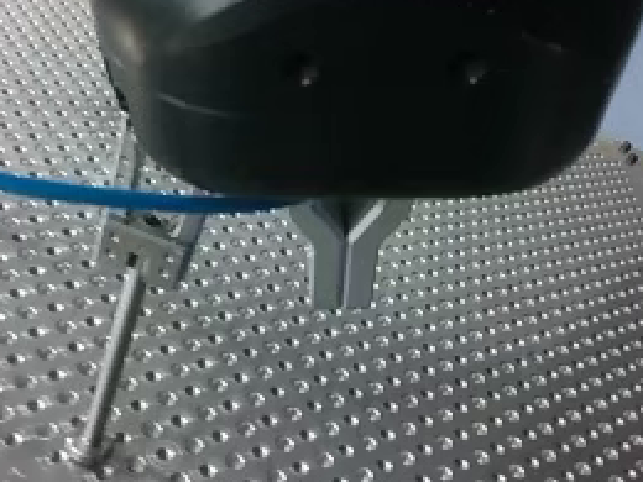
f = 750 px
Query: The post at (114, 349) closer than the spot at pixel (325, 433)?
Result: yes
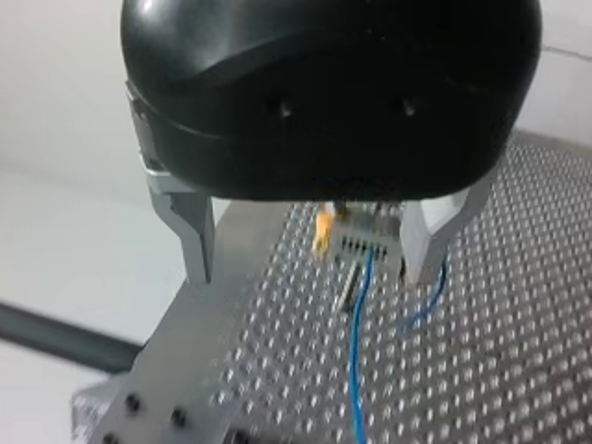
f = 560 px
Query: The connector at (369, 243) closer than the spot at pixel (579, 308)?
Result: yes
